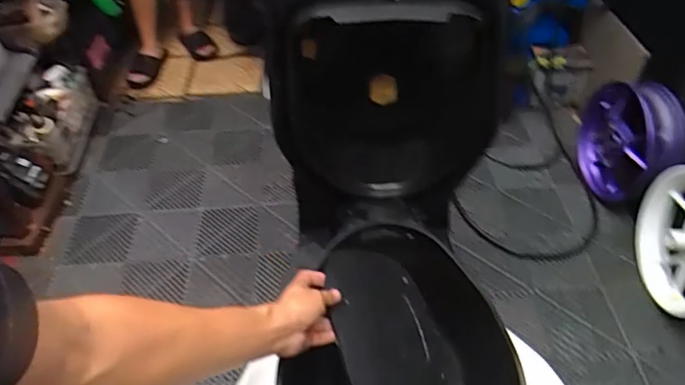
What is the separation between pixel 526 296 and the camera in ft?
5.034

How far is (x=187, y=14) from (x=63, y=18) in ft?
2.534

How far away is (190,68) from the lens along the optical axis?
2364mm

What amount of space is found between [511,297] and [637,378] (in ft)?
1.191

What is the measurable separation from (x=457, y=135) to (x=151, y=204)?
1397 mm

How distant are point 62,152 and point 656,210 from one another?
1.899 m

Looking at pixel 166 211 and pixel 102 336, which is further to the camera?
pixel 166 211

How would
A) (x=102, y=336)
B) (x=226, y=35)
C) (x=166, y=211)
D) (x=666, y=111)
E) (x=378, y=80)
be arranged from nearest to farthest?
(x=102, y=336), (x=378, y=80), (x=666, y=111), (x=166, y=211), (x=226, y=35)

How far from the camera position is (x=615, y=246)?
5.326 ft

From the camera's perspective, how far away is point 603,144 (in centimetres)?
177.0

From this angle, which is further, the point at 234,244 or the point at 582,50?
the point at 582,50

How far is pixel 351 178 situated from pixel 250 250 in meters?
0.897

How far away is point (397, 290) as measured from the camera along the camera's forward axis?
803 mm

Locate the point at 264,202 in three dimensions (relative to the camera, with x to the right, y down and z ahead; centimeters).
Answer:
(-27.1, 3.3, 184.1)

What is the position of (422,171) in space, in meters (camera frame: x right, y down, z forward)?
(0.127, -0.035, 0.837)

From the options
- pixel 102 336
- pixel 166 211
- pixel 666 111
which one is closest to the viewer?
pixel 102 336

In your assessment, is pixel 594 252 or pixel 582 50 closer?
pixel 594 252

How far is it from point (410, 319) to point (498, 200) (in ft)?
3.676

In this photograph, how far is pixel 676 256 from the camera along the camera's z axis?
1.465 meters

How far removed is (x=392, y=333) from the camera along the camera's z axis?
770 millimetres

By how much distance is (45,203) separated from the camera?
1.745 m

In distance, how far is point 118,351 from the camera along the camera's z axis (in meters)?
0.407

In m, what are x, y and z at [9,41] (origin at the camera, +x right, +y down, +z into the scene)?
(-1.061, -0.482, 1.675)
